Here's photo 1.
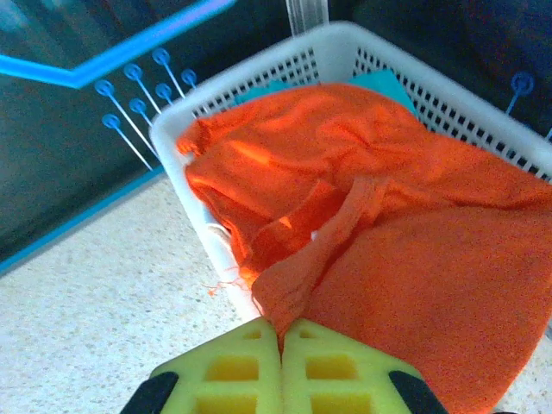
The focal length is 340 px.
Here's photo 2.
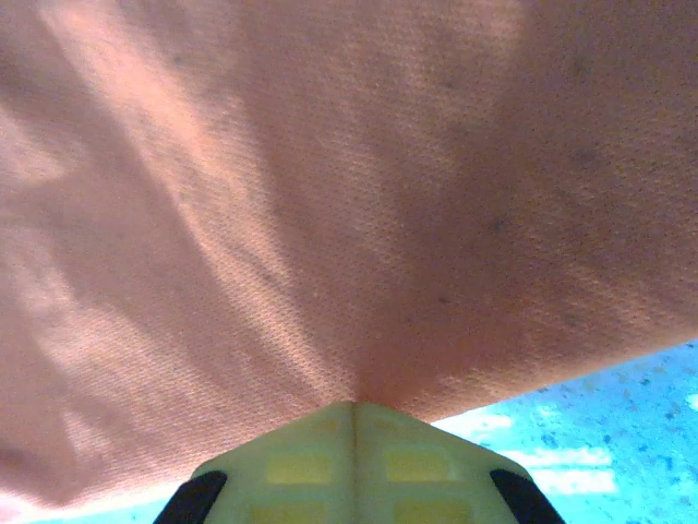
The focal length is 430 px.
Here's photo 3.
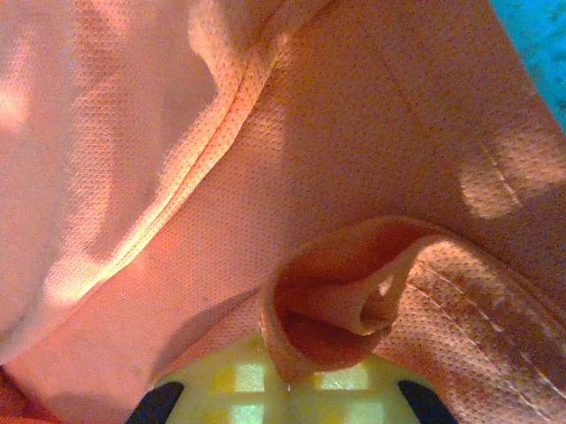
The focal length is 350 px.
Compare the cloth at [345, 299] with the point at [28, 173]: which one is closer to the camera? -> the cloth at [345, 299]
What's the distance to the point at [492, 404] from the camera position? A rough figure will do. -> ~0.08 metres
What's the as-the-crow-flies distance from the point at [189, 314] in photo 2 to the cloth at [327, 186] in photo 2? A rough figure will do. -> ~0.05 metres
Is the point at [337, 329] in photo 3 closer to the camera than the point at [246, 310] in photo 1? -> yep
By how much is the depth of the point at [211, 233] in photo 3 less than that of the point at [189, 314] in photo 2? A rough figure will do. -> 0.02 metres
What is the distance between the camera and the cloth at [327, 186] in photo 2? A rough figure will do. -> ~0.11 metres
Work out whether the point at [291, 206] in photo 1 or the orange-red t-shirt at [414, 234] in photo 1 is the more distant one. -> the point at [291, 206] in photo 1
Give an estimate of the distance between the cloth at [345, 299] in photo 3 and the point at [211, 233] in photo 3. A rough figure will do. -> ~0.04 metres
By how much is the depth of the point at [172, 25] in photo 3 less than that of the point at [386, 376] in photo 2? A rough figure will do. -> 0.03 metres
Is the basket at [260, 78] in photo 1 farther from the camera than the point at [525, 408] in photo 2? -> yep
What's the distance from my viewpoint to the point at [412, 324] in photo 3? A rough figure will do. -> ~0.08 metres
